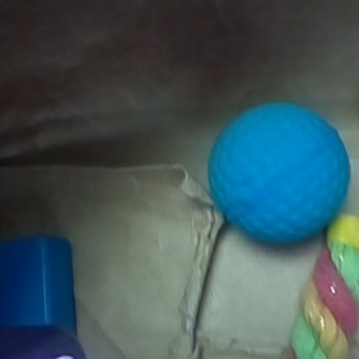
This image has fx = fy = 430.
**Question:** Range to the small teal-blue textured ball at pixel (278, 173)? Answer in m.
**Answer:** 0.110 m.

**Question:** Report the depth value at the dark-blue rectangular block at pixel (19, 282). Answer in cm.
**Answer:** 12.9 cm.

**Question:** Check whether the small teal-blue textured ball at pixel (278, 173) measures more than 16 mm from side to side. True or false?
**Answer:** True.

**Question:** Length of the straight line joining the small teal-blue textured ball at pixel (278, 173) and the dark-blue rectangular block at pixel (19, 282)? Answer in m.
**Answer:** 0.086 m.

